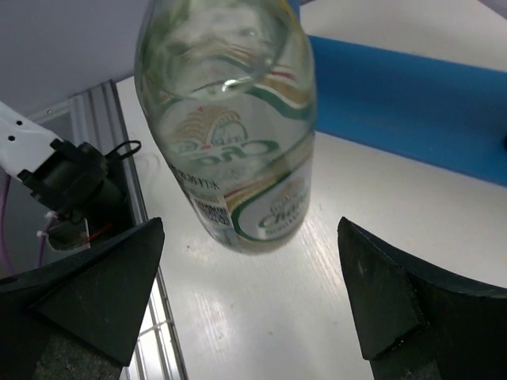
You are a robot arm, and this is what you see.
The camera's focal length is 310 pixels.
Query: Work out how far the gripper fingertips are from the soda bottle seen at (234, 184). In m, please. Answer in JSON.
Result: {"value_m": 0.038}
